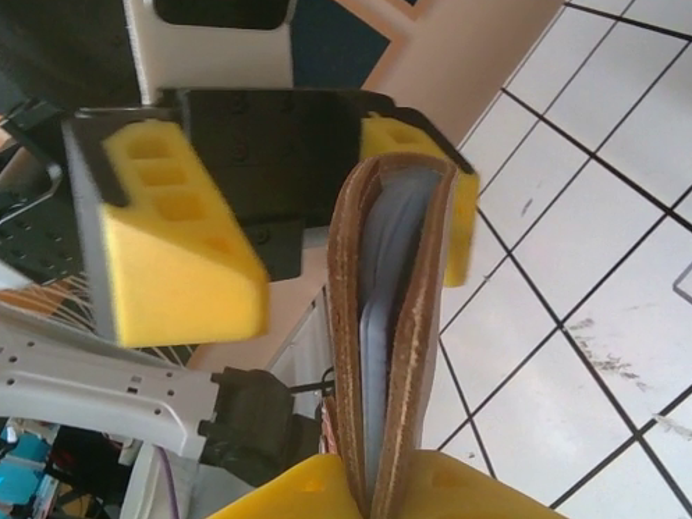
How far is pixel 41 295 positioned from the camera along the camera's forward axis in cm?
63.8

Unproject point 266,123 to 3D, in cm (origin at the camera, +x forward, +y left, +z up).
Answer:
(18.1, 2.6, 4.4)

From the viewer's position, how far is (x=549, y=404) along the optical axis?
351mm

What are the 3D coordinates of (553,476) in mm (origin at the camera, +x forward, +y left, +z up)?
(323, -127, -132)

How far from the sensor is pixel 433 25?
622mm

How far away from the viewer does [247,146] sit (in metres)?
0.181

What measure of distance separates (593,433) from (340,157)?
23.2 cm

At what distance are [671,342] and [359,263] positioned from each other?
0.941 feet

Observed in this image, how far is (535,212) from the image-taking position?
0.453m

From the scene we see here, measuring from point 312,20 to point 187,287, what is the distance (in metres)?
0.569

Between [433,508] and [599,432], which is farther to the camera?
[599,432]

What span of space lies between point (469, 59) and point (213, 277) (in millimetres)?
598

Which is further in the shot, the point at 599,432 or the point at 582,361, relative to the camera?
the point at 582,361

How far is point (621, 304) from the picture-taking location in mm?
336

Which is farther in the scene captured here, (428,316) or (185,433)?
(185,433)

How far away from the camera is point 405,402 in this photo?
0.069m

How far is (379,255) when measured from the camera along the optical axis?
0.250ft
